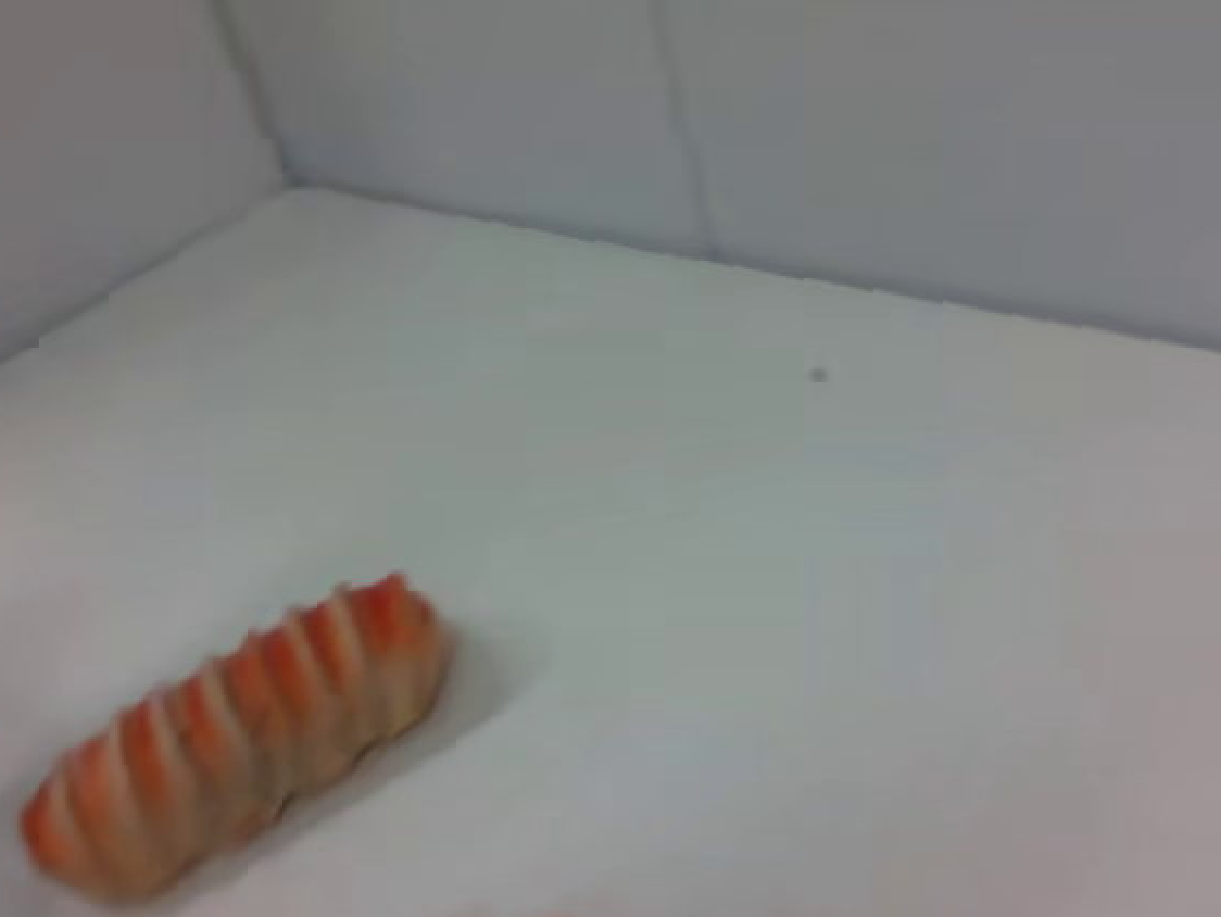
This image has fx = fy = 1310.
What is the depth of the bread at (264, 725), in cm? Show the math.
Actual span ≈ 14.3 cm
Opposite edges: (39, 867), (435, 619)
Apparent span = sqrt((435 - 39)^2 + (867 - 619)^2) = 467 px
Depth = focal length * actual span / apparent span = 1310 * 14.3 / 467 = 40.1 cm
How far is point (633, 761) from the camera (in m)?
0.380
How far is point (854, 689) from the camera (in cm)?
37.1
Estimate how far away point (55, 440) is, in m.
0.711
